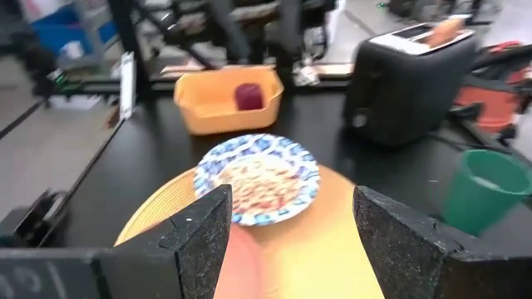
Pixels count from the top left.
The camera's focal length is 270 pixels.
the plate at (252, 144) lateral offset from the jaws (centimeters; use signs: + is right): -4
TCP correction for the yellow tray at (317, 262) (centimeters; positive means right and down): (+5, +20)
fingertip-nearest of the cup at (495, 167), the dark red apple: cup
fingertip plane to the yellow tray at (317, 262) (centimeters): 17
